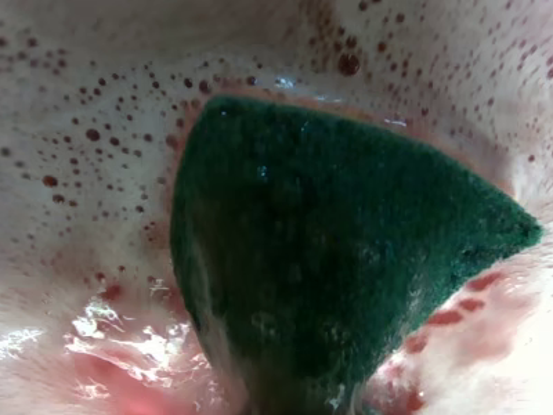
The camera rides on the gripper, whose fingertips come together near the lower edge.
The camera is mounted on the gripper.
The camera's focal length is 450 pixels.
Determine, in the wrist camera frame, whether the TCP must shift up or down to point straight at the green sponge at pixel x=338, y=226.
(A) up (B) down
Answer: (A) up
